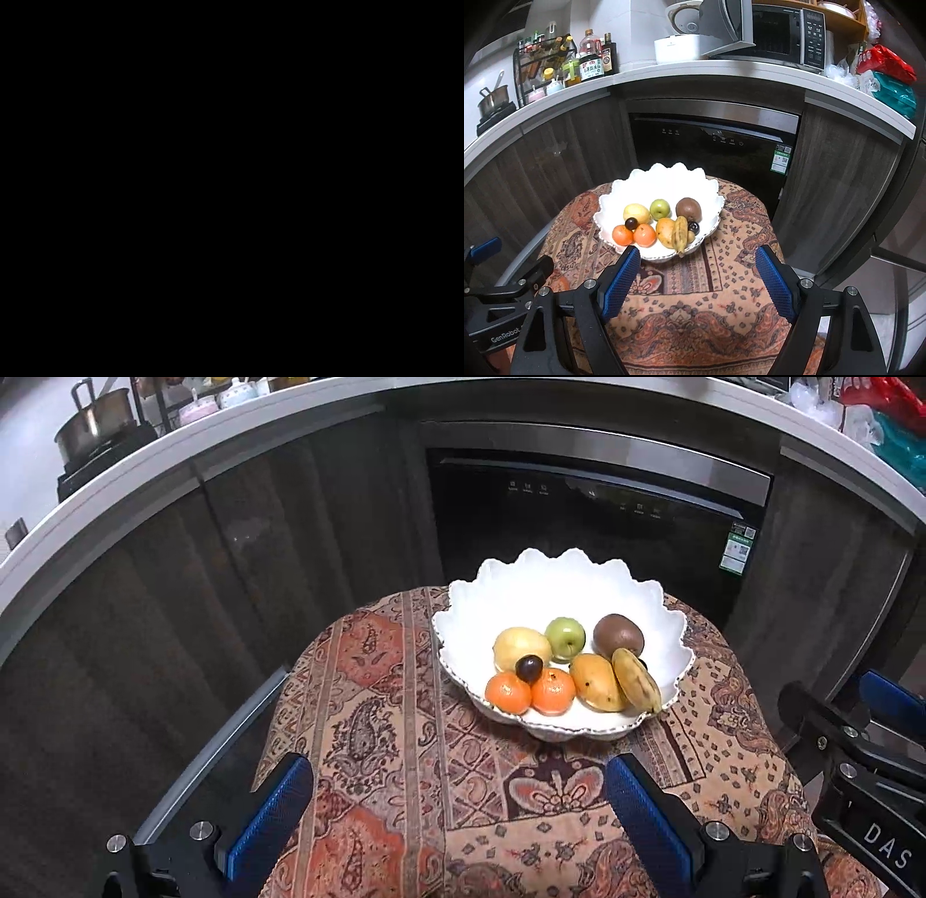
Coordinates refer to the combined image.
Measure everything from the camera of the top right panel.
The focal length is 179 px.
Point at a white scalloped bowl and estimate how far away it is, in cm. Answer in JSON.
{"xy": [666, 182], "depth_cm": 47.2}
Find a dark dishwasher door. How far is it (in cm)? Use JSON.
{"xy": [712, 144], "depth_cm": 53.2}
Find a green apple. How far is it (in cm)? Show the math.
Position in the image: (659, 208)
Opposite edges: (649, 212), (670, 206)
Span in the image = √((670 − 649)² + (212 − 206)²) = 22 px
Physical span ≈ 4.8 cm
Distance = focal length × physical span ÷ span in the image = 179 × 4.8 ÷ 22 = 39.1 cm
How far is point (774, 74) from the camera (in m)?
0.297
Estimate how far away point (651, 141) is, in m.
0.639
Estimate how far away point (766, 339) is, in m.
0.202
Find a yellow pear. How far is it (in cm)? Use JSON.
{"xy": [636, 212], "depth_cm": 36.4}
